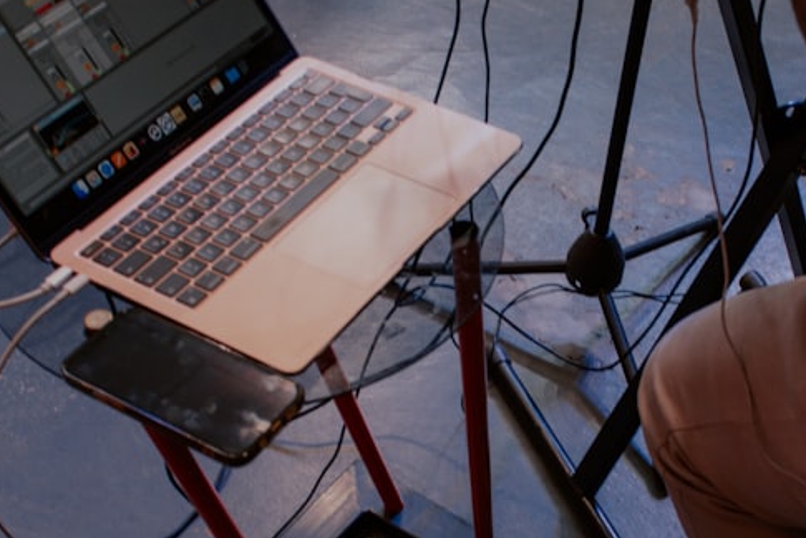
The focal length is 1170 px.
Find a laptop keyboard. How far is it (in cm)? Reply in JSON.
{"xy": [244, 188], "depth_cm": 106.3}
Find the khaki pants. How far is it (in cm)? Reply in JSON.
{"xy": [801, 482], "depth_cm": 93.3}
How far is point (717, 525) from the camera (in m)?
1.032
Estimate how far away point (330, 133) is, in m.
1.112
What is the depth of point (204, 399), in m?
0.937
